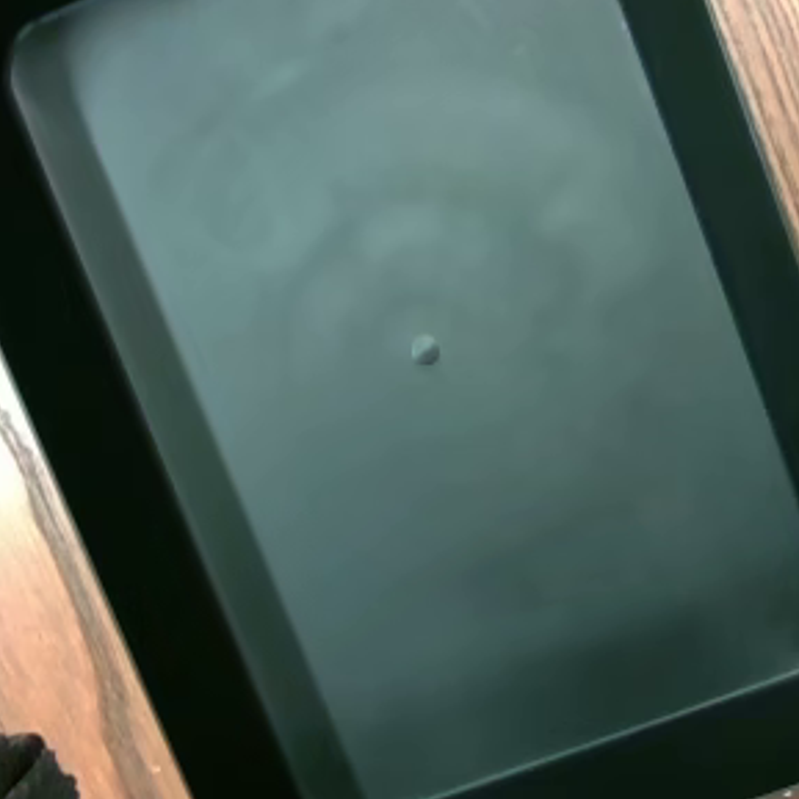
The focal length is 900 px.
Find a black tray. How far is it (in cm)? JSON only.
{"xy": [363, 203], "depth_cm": 25.2}
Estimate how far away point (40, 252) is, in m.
0.246
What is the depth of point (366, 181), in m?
0.252
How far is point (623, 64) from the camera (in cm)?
24.5
